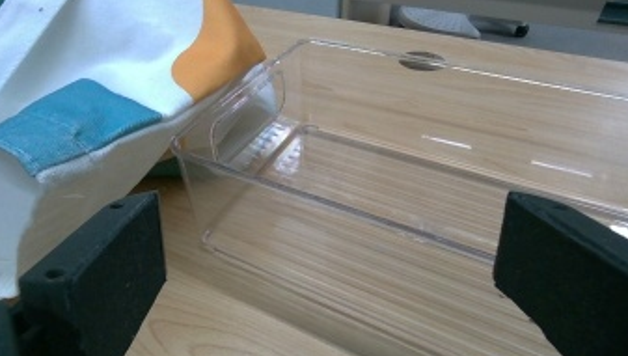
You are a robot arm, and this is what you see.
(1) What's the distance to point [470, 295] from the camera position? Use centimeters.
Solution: 22.6 cm
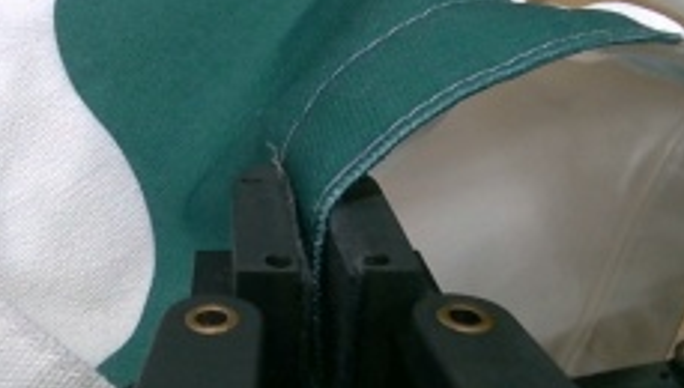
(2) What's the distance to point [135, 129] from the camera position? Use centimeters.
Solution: 14.5 cm
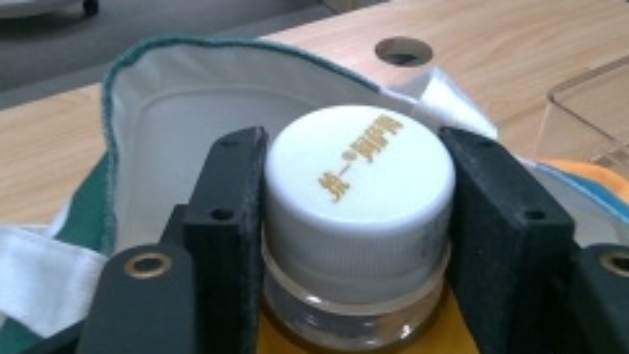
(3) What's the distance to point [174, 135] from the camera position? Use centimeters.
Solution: 19.0 cm
